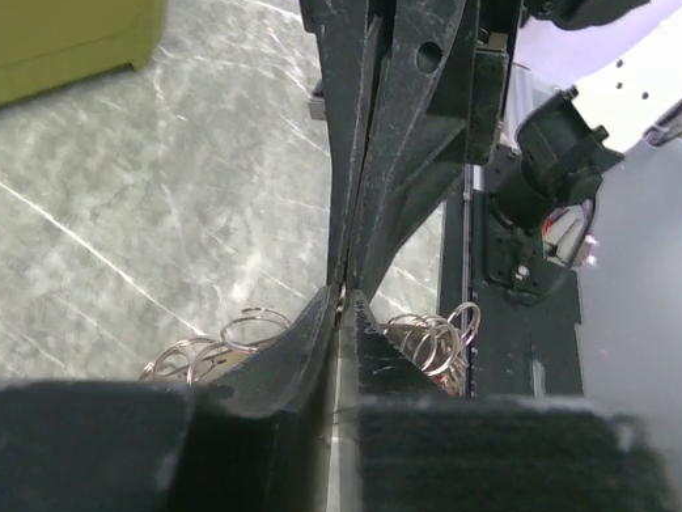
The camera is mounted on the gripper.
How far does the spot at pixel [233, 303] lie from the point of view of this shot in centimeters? 41.3 cm
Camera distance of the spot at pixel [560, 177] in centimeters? 45.1 cm
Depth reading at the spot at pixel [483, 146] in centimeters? 19.0 cm
